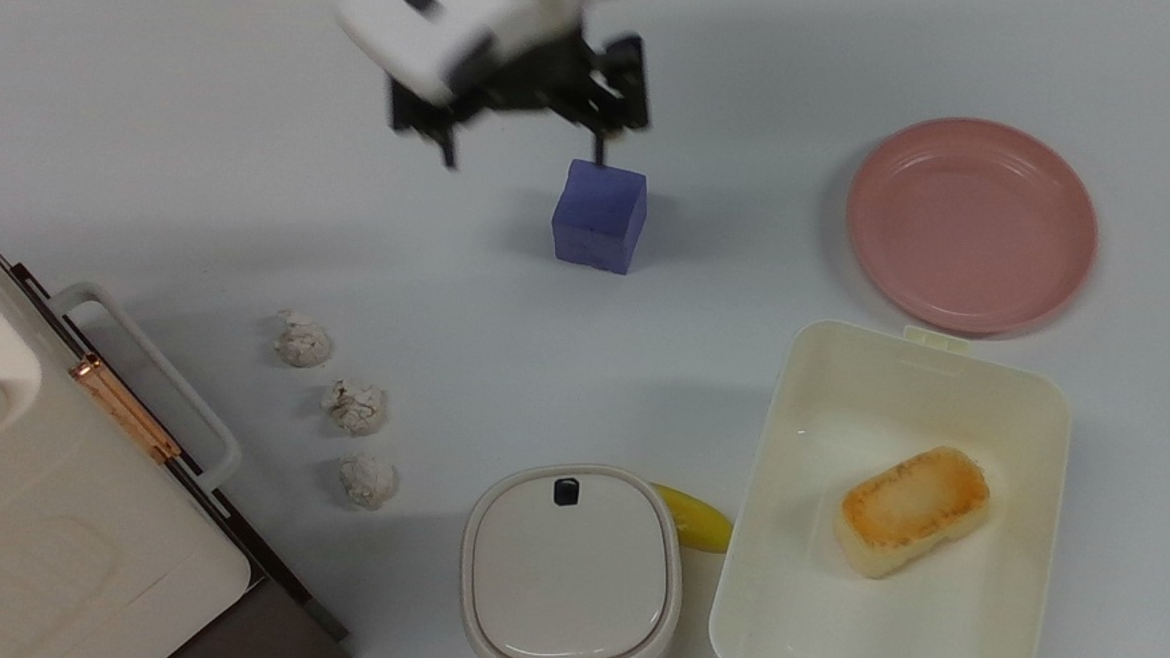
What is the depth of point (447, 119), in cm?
69.1
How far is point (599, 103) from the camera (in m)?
0.721
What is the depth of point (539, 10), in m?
0.570
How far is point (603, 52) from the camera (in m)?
0.672
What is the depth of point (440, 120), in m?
0.700
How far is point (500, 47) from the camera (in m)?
0.575
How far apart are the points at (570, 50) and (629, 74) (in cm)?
4.9
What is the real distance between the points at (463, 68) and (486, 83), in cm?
6.6
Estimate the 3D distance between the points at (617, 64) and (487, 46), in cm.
12.0
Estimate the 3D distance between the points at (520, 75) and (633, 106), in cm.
9.3
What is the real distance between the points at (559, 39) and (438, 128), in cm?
12.8
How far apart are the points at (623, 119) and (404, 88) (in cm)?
13.0
